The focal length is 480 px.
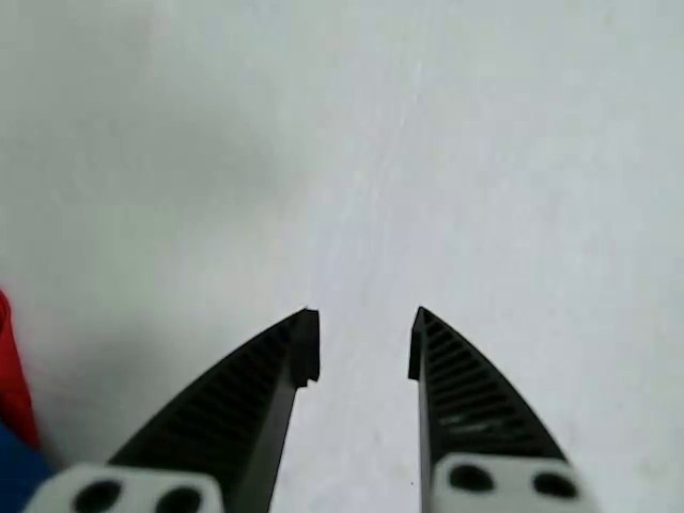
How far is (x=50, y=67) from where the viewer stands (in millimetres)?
178

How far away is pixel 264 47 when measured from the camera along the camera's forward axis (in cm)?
17.9

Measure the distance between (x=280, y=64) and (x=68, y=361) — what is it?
0.457ft

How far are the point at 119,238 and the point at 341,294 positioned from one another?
8.7 centimetres

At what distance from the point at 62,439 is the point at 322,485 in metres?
0.104

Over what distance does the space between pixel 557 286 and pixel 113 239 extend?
0.170 metres

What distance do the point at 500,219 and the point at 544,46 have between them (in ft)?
0.214

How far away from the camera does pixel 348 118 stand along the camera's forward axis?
0.182 metres

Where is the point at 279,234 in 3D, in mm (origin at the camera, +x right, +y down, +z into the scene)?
(-19, -6, 186)

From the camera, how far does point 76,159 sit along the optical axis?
0.595ft

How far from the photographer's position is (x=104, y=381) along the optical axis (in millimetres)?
190

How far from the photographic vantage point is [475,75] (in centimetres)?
18.1

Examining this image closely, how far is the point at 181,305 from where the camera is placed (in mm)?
188

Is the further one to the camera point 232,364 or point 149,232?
point 149,232

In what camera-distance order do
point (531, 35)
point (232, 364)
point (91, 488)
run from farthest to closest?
1. point (531, 35)
2. point (232, 364)
3. point (91, 488)

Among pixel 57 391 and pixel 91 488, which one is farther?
pixel 57 391

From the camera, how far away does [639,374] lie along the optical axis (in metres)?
0.193

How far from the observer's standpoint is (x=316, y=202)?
0.185m

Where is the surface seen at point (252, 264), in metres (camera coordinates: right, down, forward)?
(-0.030, 0.006, 0.187)

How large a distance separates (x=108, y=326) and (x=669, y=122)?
22.6 cm

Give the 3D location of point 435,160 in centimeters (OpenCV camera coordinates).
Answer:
(4.0, -3.4, 18.4)

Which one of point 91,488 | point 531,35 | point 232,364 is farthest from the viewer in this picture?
point 531,35

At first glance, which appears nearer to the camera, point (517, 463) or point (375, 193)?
point (517, 463)
